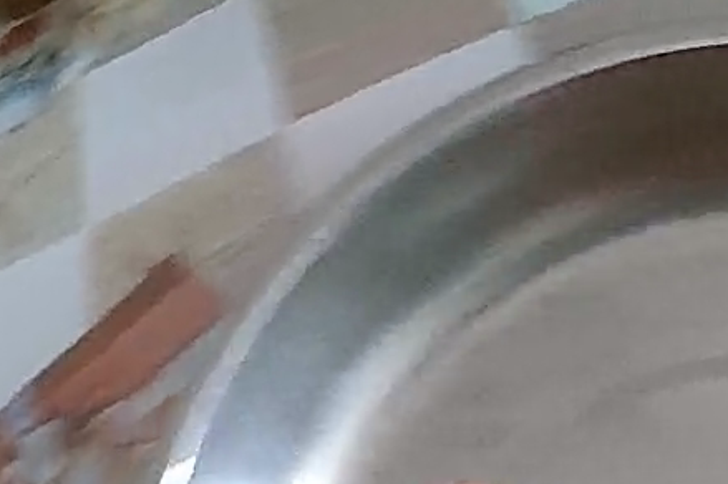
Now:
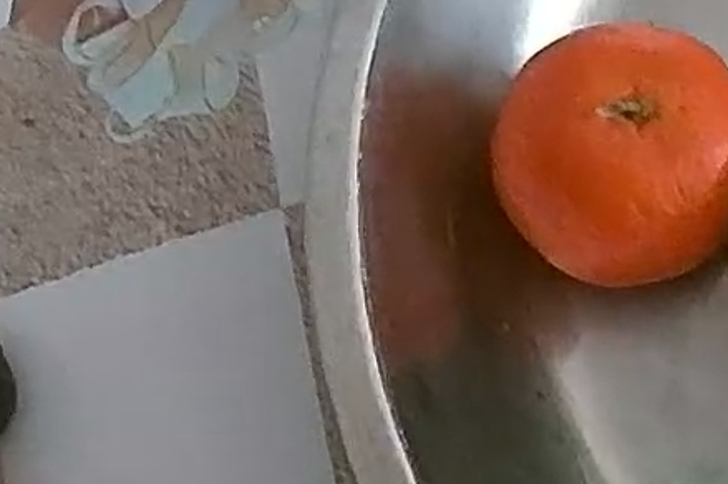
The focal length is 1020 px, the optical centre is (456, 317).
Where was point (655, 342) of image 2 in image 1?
out of view
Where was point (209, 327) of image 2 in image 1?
out of view
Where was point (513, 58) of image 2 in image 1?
out of view
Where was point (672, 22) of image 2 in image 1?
out of view
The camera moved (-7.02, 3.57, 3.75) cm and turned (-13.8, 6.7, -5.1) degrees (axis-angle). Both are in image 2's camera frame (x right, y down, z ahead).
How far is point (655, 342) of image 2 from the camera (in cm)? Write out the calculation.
Same point in image 1: out of view, so can't triangulate
Estimated depth ≈ 15.7 cm
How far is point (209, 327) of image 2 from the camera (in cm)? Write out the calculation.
Same point in image 1: out of view, so can't triangulate
Estimated depth ≈ 17.4 cm
